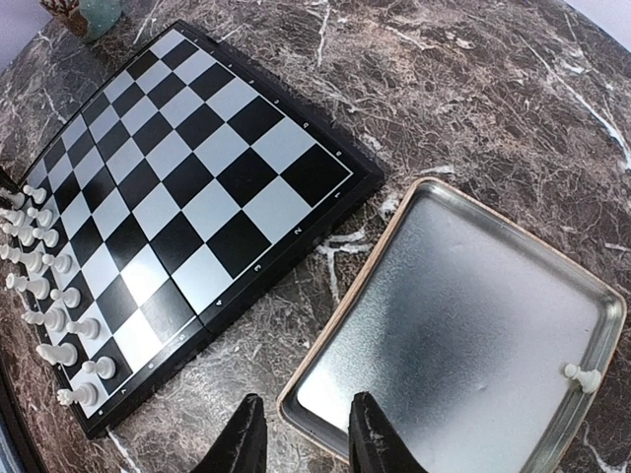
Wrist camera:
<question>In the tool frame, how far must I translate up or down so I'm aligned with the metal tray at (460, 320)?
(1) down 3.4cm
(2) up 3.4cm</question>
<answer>1</answer>
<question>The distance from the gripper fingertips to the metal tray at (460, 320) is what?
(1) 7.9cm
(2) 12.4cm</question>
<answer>2</answer>
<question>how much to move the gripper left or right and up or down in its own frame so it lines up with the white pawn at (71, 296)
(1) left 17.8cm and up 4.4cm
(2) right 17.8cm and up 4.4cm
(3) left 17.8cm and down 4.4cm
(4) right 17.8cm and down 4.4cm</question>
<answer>3</answer>
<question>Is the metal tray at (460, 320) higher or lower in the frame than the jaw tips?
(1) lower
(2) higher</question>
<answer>2</answer>
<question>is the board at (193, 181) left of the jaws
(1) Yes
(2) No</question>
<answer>1</answer>
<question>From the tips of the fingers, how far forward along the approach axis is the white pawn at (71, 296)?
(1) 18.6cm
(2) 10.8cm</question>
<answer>2</answer>
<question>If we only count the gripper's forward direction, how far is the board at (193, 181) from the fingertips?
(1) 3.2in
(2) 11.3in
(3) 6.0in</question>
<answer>3</answer>
